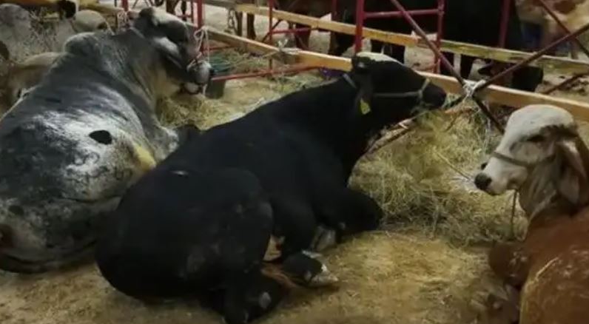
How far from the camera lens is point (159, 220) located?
310cm

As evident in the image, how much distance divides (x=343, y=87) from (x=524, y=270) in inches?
67.8

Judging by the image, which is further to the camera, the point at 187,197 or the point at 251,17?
the point at 251,17

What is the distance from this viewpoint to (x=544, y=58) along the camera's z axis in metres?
4.64

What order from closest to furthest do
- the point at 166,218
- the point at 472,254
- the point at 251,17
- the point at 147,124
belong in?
the point at 166,218
the point at 472,254
the point at 147,124
the point at 251,17

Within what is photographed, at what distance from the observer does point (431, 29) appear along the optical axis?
7.58 meters

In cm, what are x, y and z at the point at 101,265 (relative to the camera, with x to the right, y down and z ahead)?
(-87, 46, 317)

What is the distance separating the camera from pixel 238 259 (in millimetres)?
3142

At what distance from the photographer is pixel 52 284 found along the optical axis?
353 cm

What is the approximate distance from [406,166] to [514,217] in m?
0.82

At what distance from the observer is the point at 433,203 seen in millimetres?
4236

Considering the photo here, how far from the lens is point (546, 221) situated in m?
3.10

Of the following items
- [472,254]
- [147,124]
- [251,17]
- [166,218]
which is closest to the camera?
[166,218]

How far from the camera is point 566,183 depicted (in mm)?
3114

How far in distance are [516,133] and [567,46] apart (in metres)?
5.90

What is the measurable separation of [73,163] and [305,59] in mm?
2009

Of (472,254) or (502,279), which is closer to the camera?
(502,279)

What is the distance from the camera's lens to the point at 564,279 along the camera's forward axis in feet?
7.73

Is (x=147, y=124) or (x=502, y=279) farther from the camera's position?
(x=147, y=124)

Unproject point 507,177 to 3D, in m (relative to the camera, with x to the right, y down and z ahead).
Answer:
(0.97, 0.07, 3.24)

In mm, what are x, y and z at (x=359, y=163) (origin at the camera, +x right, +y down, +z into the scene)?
(440, 8, 4813)

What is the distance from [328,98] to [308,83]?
3.24m

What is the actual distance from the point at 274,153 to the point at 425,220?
1.06 meters
